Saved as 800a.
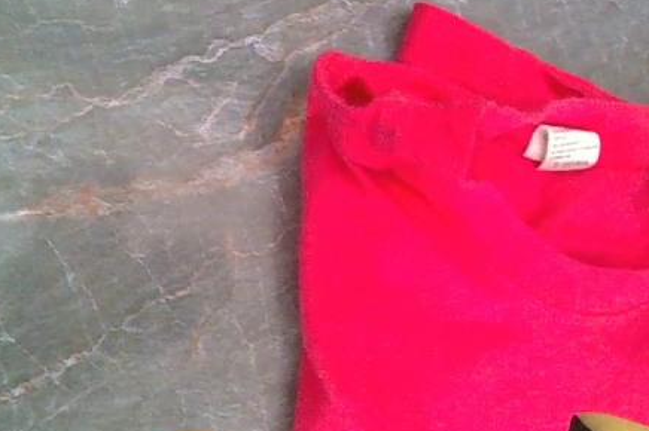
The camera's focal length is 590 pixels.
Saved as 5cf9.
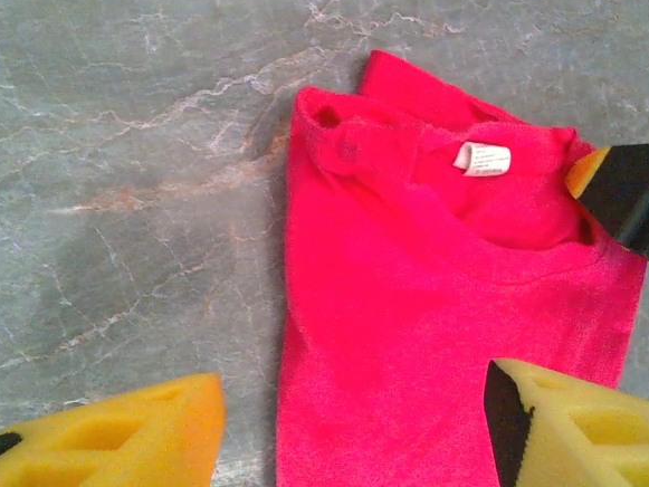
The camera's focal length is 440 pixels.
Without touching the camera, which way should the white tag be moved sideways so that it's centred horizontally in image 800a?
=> Left.
